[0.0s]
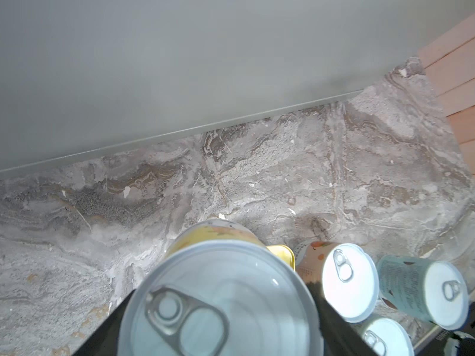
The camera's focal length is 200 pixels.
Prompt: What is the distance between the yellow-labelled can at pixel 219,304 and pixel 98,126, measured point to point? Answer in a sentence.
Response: My estimate is 6.6 inches.

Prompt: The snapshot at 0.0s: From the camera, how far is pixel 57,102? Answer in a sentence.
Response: It's about 4.9 inches away.

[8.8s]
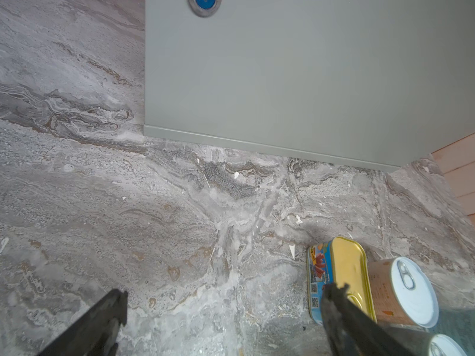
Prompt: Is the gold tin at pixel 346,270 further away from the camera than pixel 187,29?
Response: yes

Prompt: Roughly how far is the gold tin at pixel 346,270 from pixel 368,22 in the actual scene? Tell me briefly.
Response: Somewhere around 9.6 inches.

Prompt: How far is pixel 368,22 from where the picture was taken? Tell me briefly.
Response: Roughly 7.6 inches.

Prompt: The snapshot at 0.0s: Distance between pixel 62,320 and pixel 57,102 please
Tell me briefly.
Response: 7.6 inches or so.

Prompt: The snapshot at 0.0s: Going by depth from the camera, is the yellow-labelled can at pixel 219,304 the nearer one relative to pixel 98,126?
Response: yes

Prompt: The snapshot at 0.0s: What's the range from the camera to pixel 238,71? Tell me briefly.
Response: Close to 6.7 inches.

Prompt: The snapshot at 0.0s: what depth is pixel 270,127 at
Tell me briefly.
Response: Looks like 12.0 inches.

